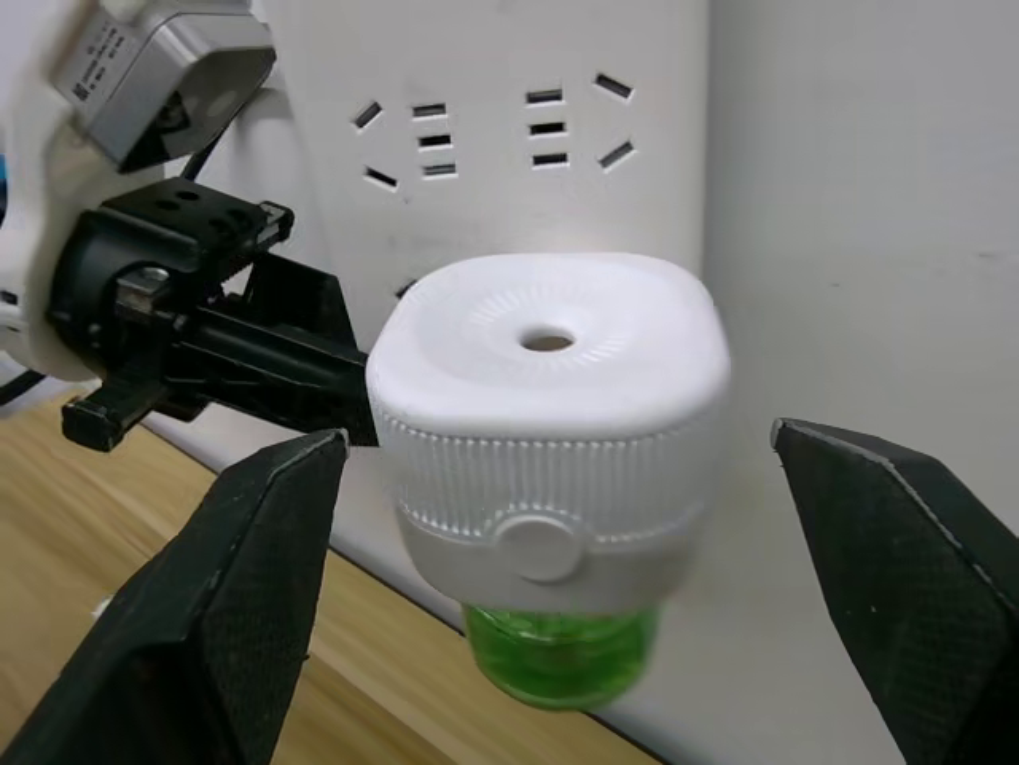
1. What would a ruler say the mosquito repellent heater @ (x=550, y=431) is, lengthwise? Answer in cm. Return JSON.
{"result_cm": 9.7}
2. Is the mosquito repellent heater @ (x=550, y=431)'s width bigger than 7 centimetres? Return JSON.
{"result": false}
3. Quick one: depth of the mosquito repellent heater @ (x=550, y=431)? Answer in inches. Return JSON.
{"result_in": 3.2}
